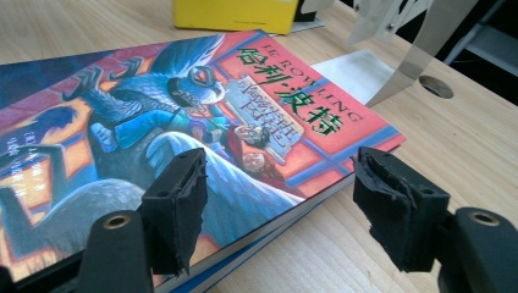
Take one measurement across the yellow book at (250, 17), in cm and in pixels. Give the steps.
Real size ≈ 14.8 cm
Edges: (174, 17), (293, 17)
Apparent size = 293 − 174 = 119 px
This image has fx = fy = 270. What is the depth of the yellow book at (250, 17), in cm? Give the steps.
Depth = focal length × real size ÷ apparent size = 270 × 14.8 ÷ 119 = 33.6 cm
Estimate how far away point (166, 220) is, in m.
0.066
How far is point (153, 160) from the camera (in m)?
0.138
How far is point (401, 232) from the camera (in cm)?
7.3
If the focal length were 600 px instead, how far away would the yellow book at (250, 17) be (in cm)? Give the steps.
Depth = focal length × real size ÷ apparent size = 600 × 14.8 ÷ 119 = 74.6 cm
